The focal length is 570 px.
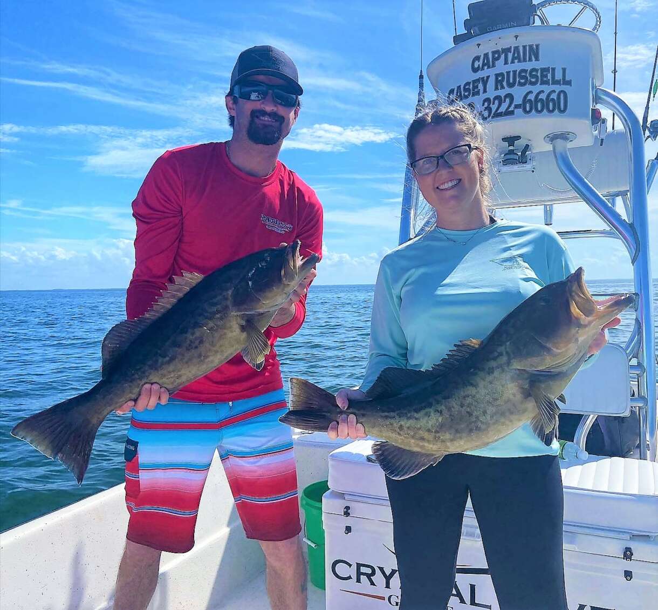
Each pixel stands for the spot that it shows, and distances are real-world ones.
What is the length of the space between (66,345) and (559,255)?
1080 inches

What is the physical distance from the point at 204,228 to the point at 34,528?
6.49 ft

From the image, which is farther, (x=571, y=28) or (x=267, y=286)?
(x=571, y=28)

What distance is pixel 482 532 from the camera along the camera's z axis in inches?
86.0

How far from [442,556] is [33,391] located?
54.4 feet

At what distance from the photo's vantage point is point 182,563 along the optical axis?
3988 millimetres

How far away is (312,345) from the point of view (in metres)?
21.9

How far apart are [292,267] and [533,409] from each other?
114 cm

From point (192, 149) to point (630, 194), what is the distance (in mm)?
3055

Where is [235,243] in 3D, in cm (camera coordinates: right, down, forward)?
(-48, -31, 288)

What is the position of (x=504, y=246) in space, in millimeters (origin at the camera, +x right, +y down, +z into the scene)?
(703, -232, 2264)

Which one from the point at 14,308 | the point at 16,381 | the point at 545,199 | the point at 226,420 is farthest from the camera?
the point at 14,308

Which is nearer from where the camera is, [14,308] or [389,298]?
[389,298]

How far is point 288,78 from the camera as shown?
2885mm

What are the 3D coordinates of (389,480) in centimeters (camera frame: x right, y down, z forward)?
(25, 71, 229)

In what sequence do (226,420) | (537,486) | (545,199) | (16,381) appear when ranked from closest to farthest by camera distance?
(537,486), (226,420), (545,199), (16,381)

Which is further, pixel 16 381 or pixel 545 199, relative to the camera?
pixel 16 381

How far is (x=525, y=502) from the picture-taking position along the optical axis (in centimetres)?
209

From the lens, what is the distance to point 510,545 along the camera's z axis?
2088mm

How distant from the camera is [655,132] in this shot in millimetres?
4516

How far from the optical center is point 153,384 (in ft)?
8.30

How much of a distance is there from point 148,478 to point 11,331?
36305 mm

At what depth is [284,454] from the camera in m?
3.02
